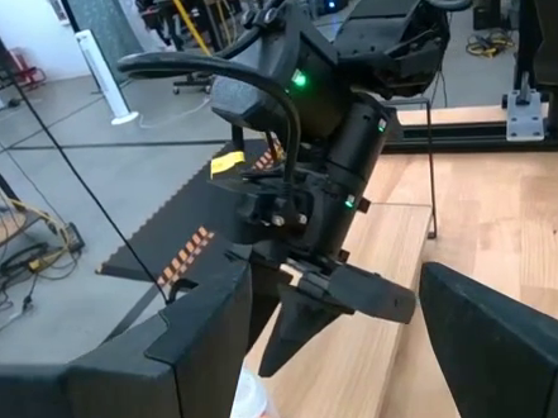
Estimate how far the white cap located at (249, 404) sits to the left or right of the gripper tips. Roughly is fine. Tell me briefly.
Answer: 0.04 m left.
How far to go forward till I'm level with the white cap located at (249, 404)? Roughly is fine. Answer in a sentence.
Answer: I'd say 0.12 m.
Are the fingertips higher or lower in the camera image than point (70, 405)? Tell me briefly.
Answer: In the camera image, the fingertips appear higher than point (70, 405).
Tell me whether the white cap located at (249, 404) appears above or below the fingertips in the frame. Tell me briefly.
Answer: In the frame, the white cap located at (249, 404) is below the fingertips.
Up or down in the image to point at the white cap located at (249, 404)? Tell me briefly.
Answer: Down, in its own frame.
